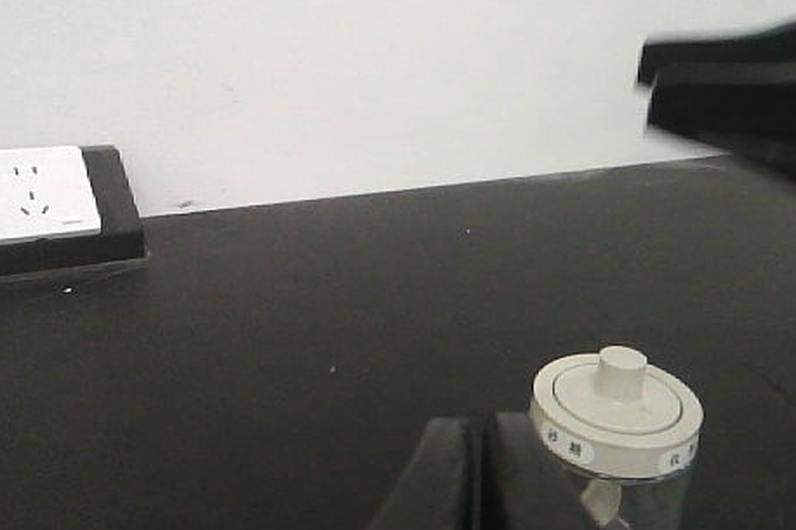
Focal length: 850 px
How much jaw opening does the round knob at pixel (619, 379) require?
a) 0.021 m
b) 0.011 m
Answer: a
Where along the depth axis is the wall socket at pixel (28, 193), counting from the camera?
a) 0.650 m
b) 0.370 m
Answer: a
